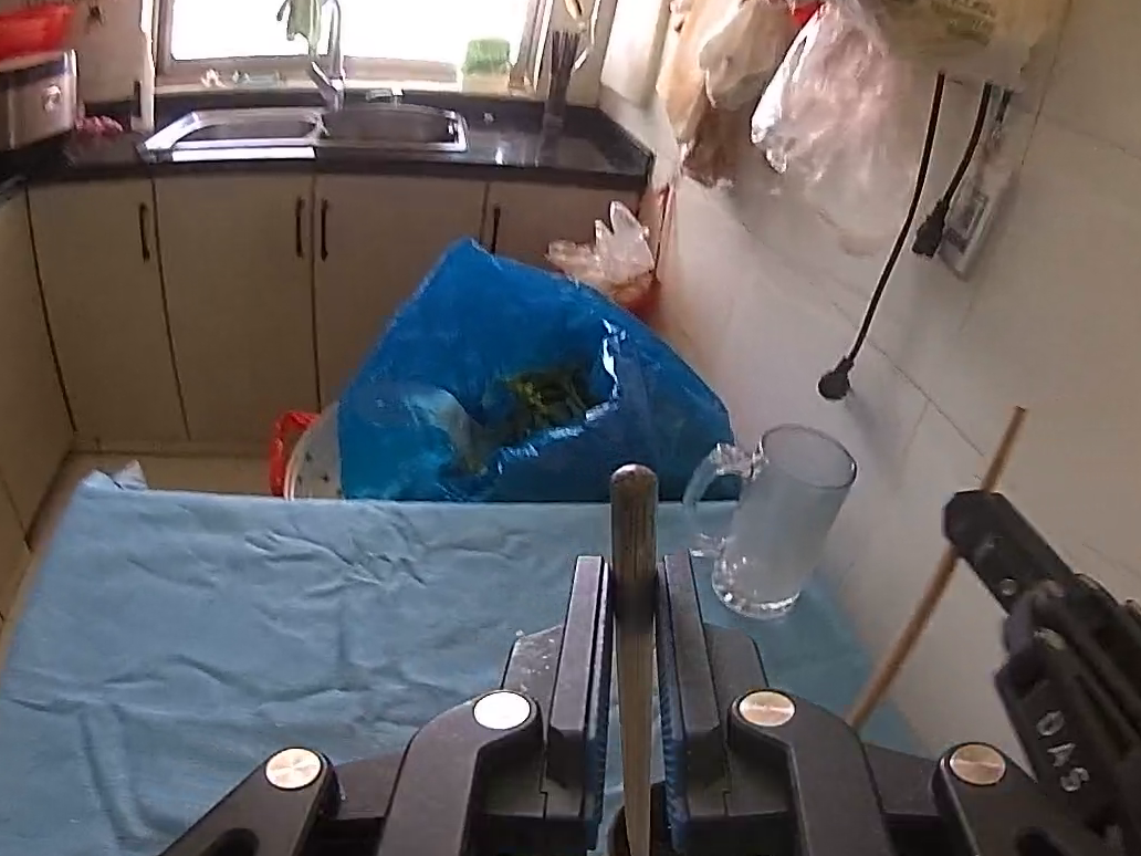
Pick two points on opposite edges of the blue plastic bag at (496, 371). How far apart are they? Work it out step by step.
Actual size ~ 40.3 cm
Edge pixels: (359, 371), (692, 371)
Size in the image = 692 - 359 = 333 px
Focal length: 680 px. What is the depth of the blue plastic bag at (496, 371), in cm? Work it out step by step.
Distance from the camera = focal length * actual size / size in the image = 680 * 40.3 / 333 = 82.3 cm
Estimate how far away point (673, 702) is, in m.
0.082
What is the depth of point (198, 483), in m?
1.396
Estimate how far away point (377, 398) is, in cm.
72.6
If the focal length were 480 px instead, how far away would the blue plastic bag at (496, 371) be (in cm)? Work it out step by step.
Distance from the camera = focal length * actual size / size in the image = 480 * 40.3 / 333 = 58.1 cm
